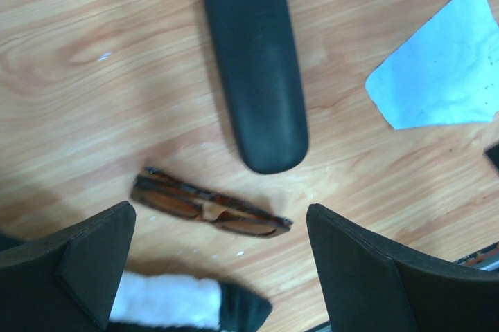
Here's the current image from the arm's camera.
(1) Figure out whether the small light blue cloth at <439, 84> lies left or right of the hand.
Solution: right
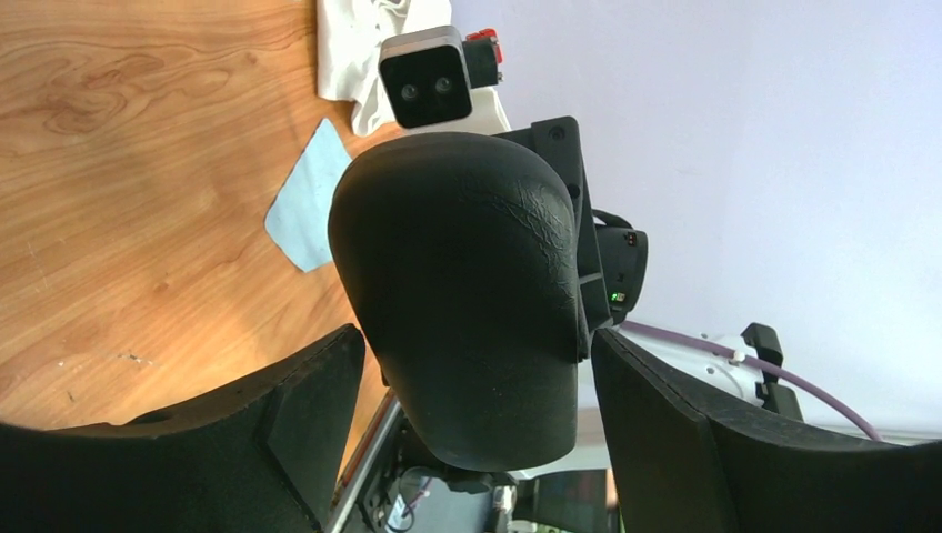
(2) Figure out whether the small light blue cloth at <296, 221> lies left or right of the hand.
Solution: left
